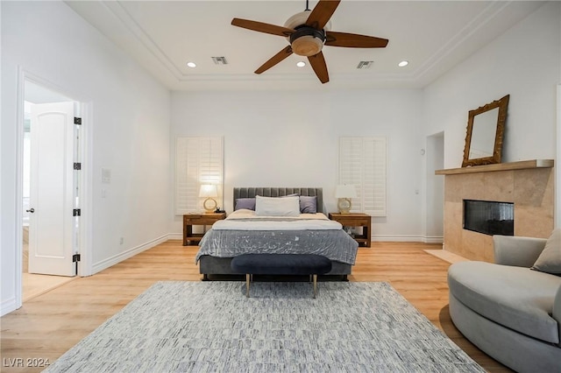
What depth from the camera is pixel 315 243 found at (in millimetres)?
3098

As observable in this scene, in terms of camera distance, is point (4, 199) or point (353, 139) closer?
point (4, 199)

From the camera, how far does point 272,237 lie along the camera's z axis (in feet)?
10.2

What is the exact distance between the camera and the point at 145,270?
3.56 m

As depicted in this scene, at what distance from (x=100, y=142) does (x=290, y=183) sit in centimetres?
345

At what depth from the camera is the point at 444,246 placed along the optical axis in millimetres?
4680

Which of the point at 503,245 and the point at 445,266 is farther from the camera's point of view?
the point at 445,266

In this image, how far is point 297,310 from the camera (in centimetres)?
243

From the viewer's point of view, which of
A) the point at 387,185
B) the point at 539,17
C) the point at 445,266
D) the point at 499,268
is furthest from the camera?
the point at 387,185

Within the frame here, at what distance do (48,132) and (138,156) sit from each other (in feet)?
4.18

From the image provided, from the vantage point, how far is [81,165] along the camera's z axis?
10.9ft

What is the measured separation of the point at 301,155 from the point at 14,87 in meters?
4.37

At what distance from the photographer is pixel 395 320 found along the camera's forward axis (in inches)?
89.0

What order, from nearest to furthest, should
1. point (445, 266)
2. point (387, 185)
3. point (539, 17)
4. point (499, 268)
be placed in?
1. point (499, 268)
2. point (539, 17)
3. point (445, 266)
4. point (387, 185)

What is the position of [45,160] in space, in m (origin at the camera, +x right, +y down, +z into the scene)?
(-3.05, -0.33, 3.28)

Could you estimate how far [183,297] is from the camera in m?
2.72

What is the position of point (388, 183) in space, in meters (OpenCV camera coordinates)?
(2.35, -0.07, 5.49)

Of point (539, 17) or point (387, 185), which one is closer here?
point (539, 17)

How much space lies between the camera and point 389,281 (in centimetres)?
321

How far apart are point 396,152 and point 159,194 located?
510cm

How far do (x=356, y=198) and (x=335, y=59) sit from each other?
2.78m

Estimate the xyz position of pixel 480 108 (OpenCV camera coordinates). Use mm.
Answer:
(3002, -1176, 3795)

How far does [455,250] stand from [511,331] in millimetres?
3135
